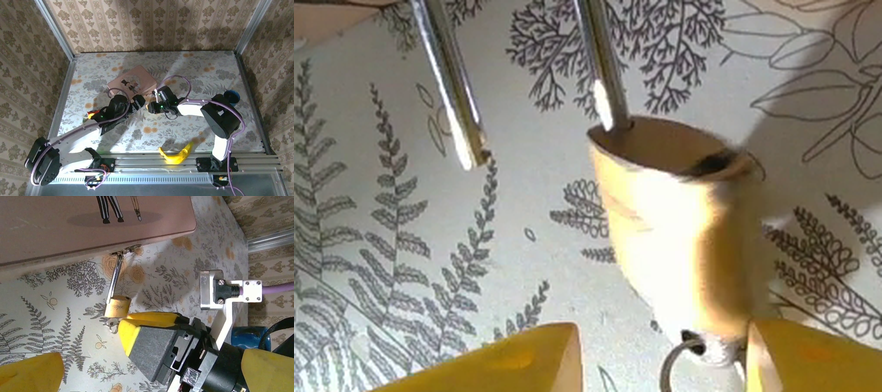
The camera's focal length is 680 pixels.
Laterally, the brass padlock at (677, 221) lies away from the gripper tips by 2 millimetres to the right.
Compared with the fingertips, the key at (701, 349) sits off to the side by 7 millimetres to the right.
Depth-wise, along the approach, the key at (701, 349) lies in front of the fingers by 13 millimetres.
